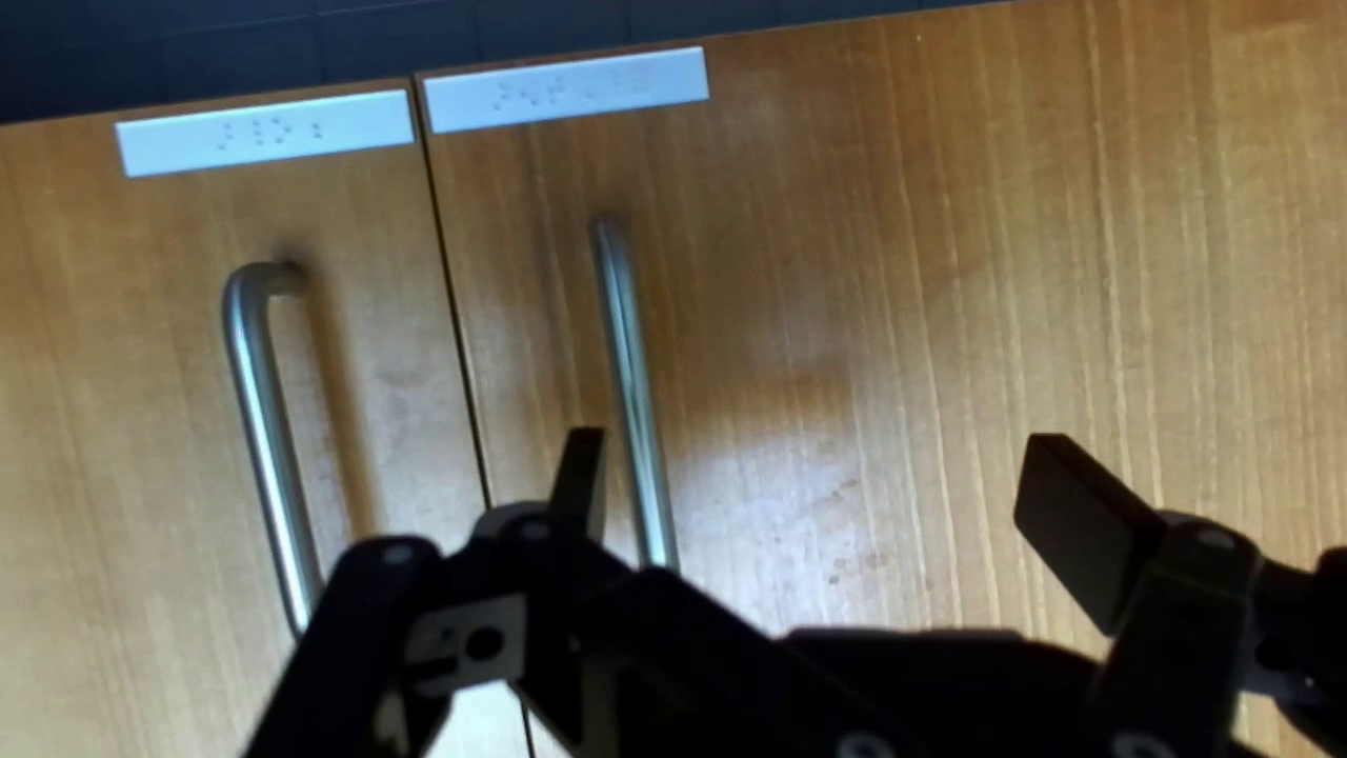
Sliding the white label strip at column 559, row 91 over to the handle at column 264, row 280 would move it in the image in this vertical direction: down.
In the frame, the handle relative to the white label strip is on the left.
